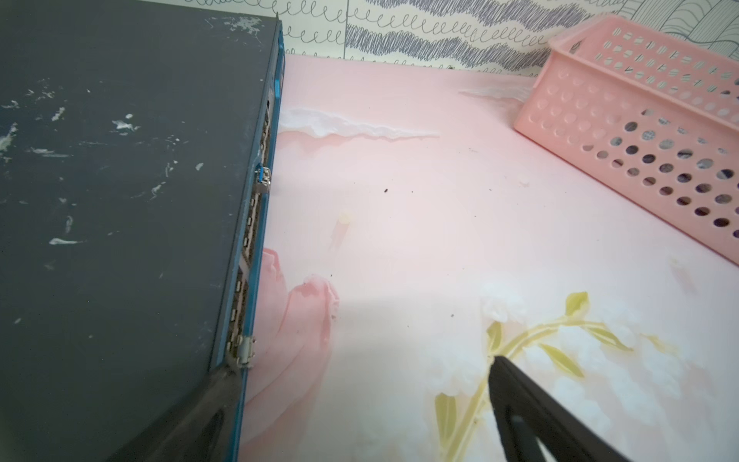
the pink basket @ (632, 106) left-right relation to gripper ... right
the pink basket @ (632, 106) forward distance from tips along the approach axis ... 18.8 cm
the pink basket @ (632, 106) vertical misalignment, end effector frame ... up: 7.2 cm
